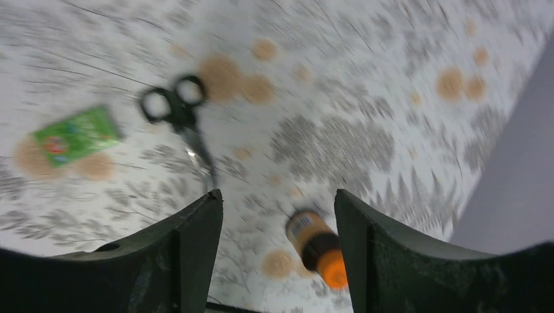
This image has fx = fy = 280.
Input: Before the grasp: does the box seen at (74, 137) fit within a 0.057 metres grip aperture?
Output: yep
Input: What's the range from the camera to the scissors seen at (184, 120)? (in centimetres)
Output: 27.4 centimetres
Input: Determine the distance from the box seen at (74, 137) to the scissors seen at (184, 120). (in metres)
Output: 0.092 metres
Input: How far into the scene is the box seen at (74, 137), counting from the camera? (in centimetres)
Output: 24.0 centimetres
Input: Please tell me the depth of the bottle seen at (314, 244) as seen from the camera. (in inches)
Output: 10.4 inches
